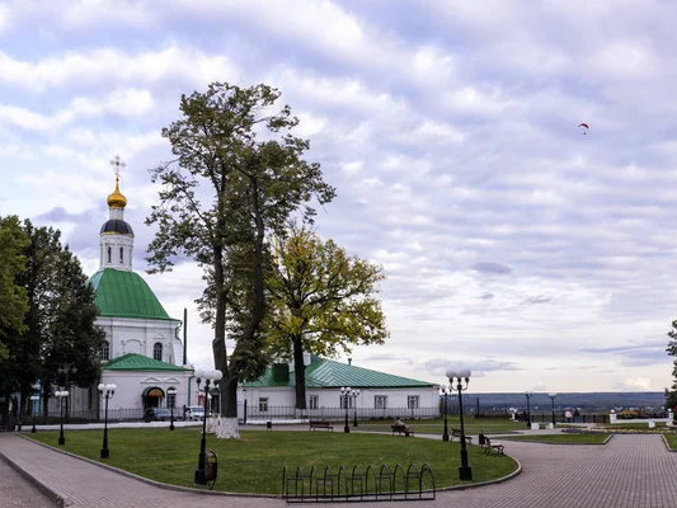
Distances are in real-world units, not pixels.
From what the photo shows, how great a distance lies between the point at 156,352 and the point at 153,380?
7593 mm

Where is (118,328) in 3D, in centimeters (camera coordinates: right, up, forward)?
(-2069, -699, 6803)

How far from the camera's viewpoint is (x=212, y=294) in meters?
39.1

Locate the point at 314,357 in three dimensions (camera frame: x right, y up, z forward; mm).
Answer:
(-2242, -9602, 67172)

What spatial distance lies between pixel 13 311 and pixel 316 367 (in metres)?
28.2

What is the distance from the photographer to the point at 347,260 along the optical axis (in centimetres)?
5223

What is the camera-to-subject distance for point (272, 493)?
17.7 m

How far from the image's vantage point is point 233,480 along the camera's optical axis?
783 inches

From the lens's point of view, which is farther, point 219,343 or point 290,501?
point 219,343

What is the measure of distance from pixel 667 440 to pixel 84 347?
41.4 metres

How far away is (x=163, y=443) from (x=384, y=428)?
58.8 feet

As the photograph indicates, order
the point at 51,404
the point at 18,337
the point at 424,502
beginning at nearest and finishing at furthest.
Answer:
the point at 424,502 → the point at 18,337 → the point at 51,404

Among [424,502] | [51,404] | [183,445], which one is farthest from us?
[51,404]

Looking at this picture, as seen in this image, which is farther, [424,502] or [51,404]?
[51,404]

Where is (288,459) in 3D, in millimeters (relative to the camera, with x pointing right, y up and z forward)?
(-1683, -6965, 24581)

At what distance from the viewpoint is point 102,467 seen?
2408cm

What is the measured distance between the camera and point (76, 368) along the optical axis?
5540cm

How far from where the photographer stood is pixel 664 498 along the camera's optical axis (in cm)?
1625

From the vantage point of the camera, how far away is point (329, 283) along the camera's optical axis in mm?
52403

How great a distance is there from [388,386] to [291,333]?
14136 millimetres

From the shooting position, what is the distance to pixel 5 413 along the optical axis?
51.2m

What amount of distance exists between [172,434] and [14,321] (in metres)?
14.0

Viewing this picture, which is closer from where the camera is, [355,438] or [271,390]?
[355,438]
